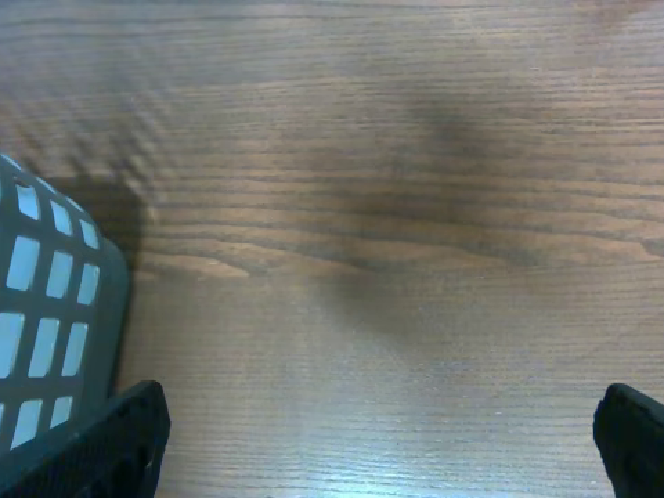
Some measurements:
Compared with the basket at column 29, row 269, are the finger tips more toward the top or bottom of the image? Bottom.
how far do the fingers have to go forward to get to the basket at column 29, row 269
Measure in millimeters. 97mm.
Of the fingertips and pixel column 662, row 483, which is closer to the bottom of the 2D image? Pixel column 662, row 483.
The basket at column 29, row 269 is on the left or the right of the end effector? Left.
